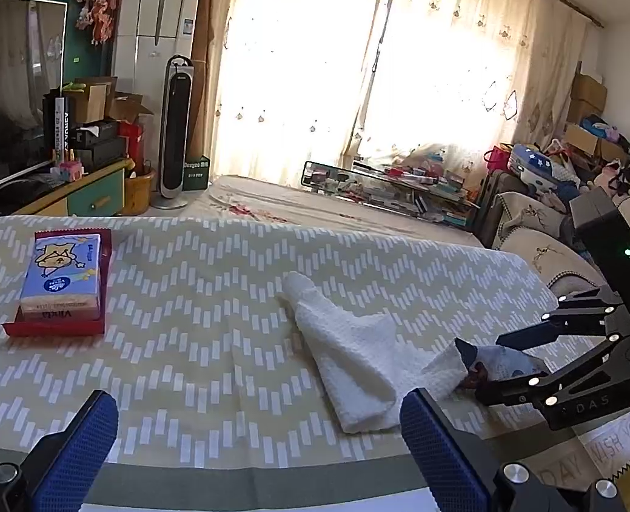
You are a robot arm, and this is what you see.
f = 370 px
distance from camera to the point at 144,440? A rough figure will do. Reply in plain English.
15 centimeters.

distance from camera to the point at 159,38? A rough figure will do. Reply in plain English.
193 centimeters.

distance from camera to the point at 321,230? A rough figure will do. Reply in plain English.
35 centimeters.

